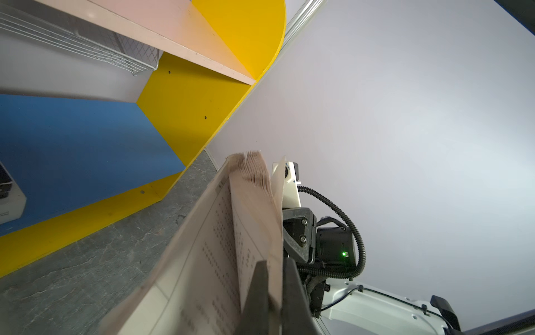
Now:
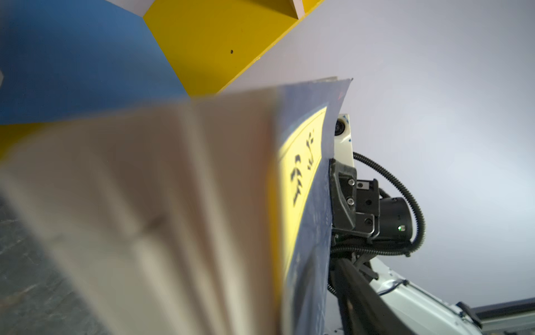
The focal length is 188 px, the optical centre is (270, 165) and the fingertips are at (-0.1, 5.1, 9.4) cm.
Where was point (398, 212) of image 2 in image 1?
[343, 240]
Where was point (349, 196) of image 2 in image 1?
[301, 234]
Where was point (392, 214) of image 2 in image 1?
[338, 242]
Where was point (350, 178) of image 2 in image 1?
[303, 218]
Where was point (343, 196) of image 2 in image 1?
[291, 237]
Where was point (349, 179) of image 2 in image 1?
[302, 219]
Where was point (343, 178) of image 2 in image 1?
[295, 220]
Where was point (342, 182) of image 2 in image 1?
[293, 224]
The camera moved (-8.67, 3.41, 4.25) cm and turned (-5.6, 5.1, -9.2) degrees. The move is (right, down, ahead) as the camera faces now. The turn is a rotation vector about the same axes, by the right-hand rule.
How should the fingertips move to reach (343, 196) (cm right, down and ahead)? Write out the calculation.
Match in image 1: (291, 237)
Lens distortion: small
Without the rotation = (291, 237) rotated by (5.6, -5.1, 9.2) degrees = (264, 217)
Disparity in x = 264 - 343 = -79 px
Pixels from centre = 264 - 270 = -6 px
Depth = (focal length · move right - pixels from centre · move ahead) / disparity = (188 · (-8.67) - (-6) · 4.25) / (-79) = (-1629.96 - (-25.5)) / (-79) = -1604.46 / (-79) = 20.3 cm
Right of the camera = (x - centre x) · depth / focal length = (343 - 270) · 20.3 / 188 = 7.9 cm
Down from the camera = (y - centre y) · depth / focal length = (196 - 165) · 20.3 / 188 = 3.3 cm
Offset = (right, down, depth) - fingertips = (7.9, 3.3, 20.3) - (-0.1, 5.1, 9.4) = (8.0, -1.8, 10.9) cm
Between the fingers? no
